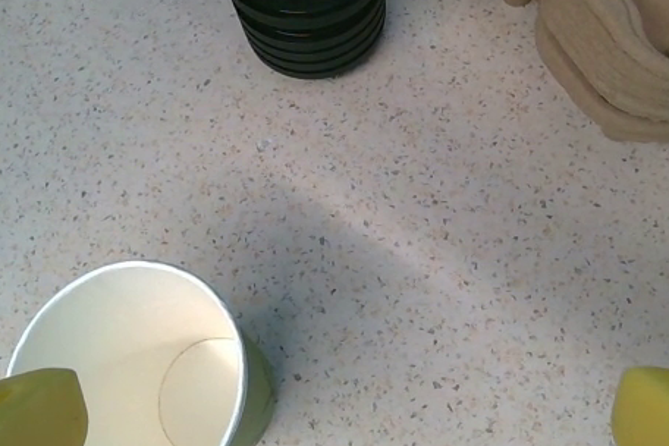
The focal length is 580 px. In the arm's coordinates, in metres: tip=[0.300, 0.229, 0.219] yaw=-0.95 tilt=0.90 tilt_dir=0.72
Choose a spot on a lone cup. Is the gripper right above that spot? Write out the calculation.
Lone cup: at (138, 390)
Where the gripper would land: (395, 432)
Offset right in the picture ≈ -0.123 m
Offset up in the picture ≈ 0.018 m
Picture right, in the arm's axes = (cos(yaw), sin(yaw)) = (cos(-0.95), sin(-0.95)) = (0.582, -0.813)
Picture up, in the arm's axes = (-sin(yaw), cos(yaw)) = (0.813, 0.582)
Move = offset right * picture right + offset up * picture up = -0.123 * (0.582, -0.813) + 0.018 * (0.813, 0.582) = (-0.057, 0.110) m
Target = tip + move = (0.300, 0.229) + (-0.057, 0.110) = (0.243, 0.339) m
Distance to move = sqrt((-0.057)^2 + 0.110^2) = 0.124 m
Lined up (within 0.02 m)? 0.124 >= 0.02, so no
